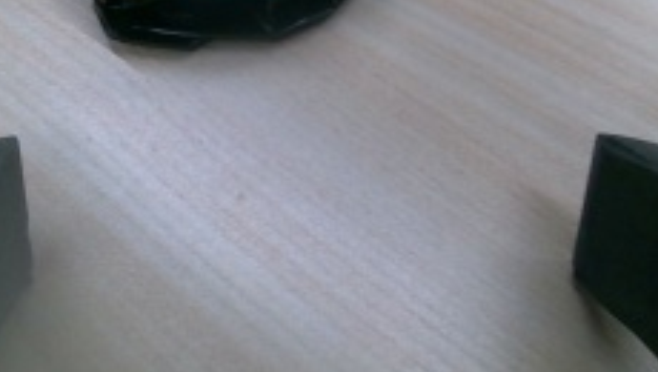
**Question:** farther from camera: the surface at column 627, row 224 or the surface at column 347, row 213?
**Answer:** The surface at column 347, row 213.

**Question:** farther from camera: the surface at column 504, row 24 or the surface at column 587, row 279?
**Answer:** The surface at column 504, row 24.

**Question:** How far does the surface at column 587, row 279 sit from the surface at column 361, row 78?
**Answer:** roughly 4.9 cm

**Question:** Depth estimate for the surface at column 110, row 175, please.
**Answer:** Approximately 10.4 cm.

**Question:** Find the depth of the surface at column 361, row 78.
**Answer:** The depth is 11.7 cm.

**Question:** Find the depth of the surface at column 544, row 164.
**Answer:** Roughly 11.4 cm.

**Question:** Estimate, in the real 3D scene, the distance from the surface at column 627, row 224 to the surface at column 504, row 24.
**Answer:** The distance is about 5.5 cm.

